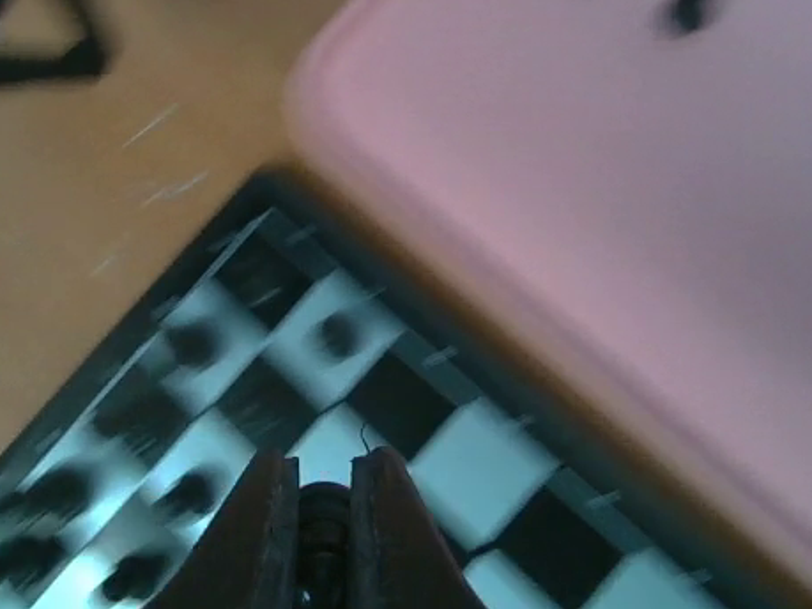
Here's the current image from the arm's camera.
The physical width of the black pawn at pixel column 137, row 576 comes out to 0.6 inches.
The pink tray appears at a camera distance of 9.3 inches.
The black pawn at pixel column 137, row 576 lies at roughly 9.0 inches from the camera.
